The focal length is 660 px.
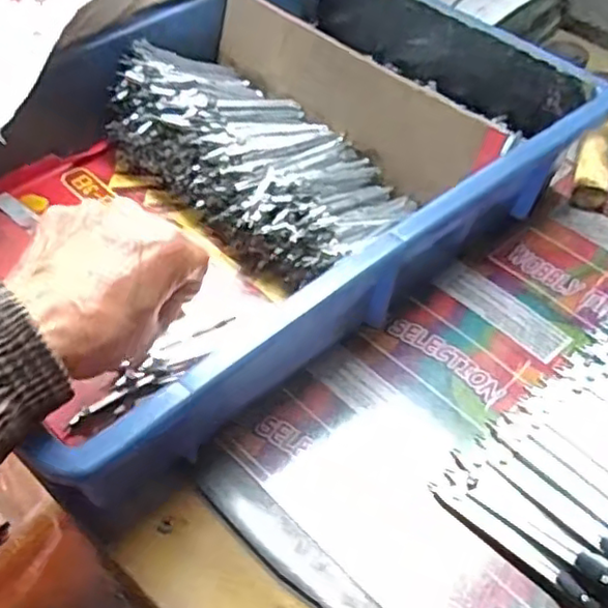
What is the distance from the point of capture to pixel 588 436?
378 mm

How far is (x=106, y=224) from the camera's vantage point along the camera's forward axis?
30.2cm

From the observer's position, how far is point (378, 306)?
410 millimetres

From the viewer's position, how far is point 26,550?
1.439ft

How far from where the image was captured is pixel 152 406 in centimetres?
28.9

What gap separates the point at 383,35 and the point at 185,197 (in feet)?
0.738

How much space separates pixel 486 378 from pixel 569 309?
0.087 metres

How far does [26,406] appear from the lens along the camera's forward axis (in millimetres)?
254

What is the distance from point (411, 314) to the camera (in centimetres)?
44.3

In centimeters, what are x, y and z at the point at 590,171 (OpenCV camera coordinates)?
(20.7, -8.9, 53.3)

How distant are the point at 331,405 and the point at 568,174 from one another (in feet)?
0.923

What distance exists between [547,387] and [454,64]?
0.910 ft

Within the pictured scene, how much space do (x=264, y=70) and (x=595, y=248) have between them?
27.7cm

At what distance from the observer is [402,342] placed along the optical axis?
427mm

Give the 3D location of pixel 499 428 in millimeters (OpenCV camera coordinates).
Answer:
(110, 73, 380)

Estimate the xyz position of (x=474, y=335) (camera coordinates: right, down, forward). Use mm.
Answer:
(107, 24, 437)

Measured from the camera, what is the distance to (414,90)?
47.1cm
